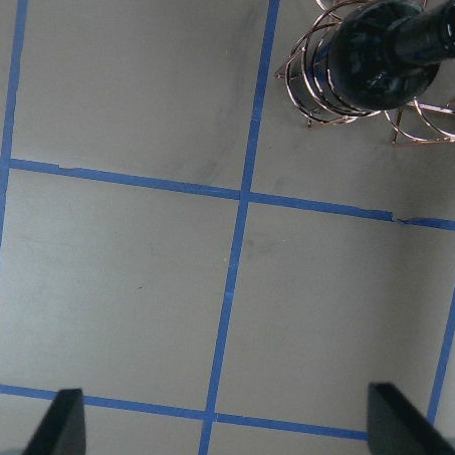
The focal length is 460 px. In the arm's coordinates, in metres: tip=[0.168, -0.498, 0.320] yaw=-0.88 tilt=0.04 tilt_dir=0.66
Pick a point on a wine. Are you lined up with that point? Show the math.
Wine: at (381, 57)
Where the gripper would land: (200, 263)
Offset right in the image ≈ 0.108 m
Offset up in the image ≈ 0.153 m
Image right, in the arm's axes = (cos(yaw), sin(yaw)) = (cos(-0.88), sin(-0.88)) = (0.637, -0.771)
Image up, in the arm's axes = (-sin(yaw), cos(yaw)) = (0.771, 0.637)
Move = offset right * image right + offset up * image up = 0.108 * (0.637, -0.771) + 0.153 * (0.771, 0.637) = (0.187, 0.014) m
Goal = tip + move = (0.168, -0.498) + (0.187, 0.014) = (0.355, -0.484) m
Length of the move = sqrt(0.187^2 + 0.014^2) = 0.188 m
Lined up (within 0.02 m)? 0.188 >= 0.02, so no
